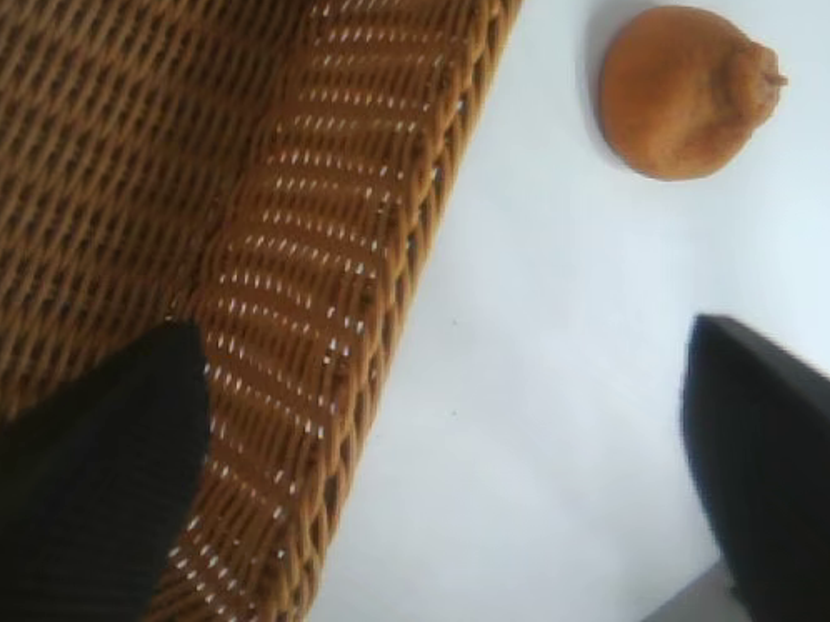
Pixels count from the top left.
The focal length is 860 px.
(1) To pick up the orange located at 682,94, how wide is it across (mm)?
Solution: 81 millimetres
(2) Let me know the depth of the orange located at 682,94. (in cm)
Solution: 39.6 centimetres
